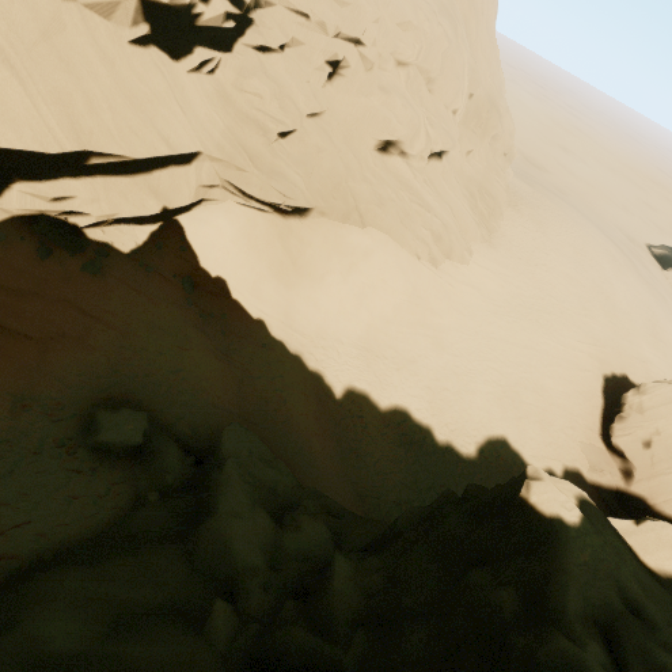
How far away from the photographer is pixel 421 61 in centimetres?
2200

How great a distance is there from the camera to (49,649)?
326 inches

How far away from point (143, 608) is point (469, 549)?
7.13m

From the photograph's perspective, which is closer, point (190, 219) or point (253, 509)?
point (253, 509)

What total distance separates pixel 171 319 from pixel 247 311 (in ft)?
13.3

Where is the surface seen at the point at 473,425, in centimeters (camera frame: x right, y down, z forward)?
(759, 496, 2535)

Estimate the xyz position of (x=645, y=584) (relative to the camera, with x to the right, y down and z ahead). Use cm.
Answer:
(589, 473, 907)

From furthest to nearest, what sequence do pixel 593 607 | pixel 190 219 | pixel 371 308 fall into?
pixel 371 308, pixel 190 219, pixel 593 607

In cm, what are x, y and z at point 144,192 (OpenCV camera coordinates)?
(-720, -540, 1552)

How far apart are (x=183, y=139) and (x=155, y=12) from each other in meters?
3.80

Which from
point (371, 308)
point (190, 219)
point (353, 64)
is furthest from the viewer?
point (371, 308)

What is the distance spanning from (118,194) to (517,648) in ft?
54.5

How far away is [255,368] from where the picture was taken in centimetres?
1859

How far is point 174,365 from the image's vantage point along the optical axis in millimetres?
15460

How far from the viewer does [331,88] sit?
810 inches

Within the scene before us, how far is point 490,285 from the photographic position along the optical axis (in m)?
31.4

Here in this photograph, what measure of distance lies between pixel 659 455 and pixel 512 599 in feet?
82.8

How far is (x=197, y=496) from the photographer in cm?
1199

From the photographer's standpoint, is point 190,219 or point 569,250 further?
point 569,250

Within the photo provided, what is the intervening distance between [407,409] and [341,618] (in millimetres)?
15282

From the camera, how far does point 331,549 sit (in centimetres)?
1176

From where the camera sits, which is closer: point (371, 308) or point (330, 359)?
point (330, 359)

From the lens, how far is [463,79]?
83.2 ft
